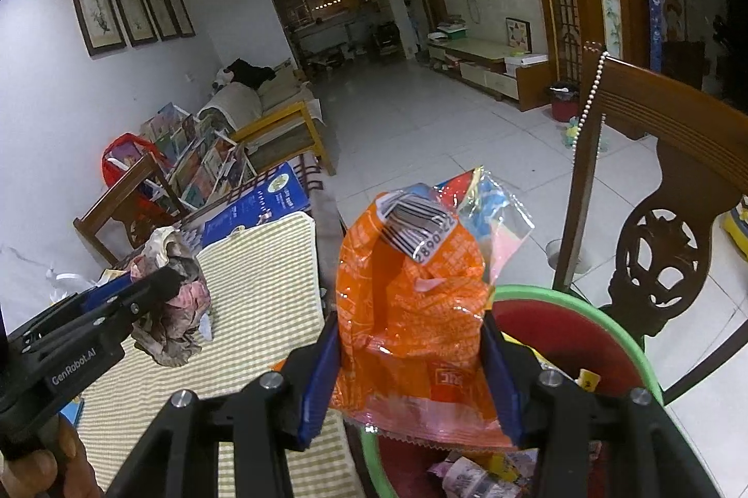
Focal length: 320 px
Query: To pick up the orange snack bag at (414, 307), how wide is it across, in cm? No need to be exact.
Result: The span of the orange snack bag at (414, 307) from edge to edge is 5 centimetres.
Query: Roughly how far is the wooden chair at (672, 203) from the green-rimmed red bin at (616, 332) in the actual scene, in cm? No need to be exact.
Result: The segment joining the wooden chair at (672, 203) and the green-rimmed red bin at (616, 332) has a length of 22 centimetres.
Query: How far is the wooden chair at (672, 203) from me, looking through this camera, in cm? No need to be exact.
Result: Measured from the camera, the wooden chair at (672, 203) is 31 centimetres away.
